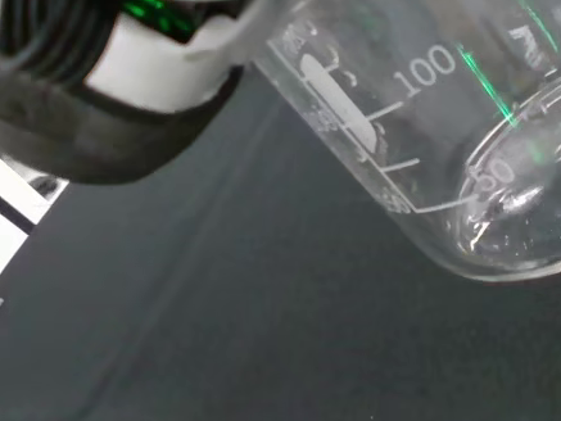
In this image, the depth of the black cloth located at <229, 369> is roughly 406 mm.
Between the point at <62, 214> and the point at <261, 394>, the one that comes first in depth is the point at <261, 394>.
The point at <93, 300> lies at a distance from the point at <261, 394> of about 215 mm.
Comparing how far the point at <93, 300> and the point at <357, 360> are from the camera, the nearer is the point at <357, 360>.
Taking depth into account, the black cloth located at <229, 369> and the point at <380, 381> are 99 mm apart.
The point at <288, 206> has a depth from the camera of 487 mm.
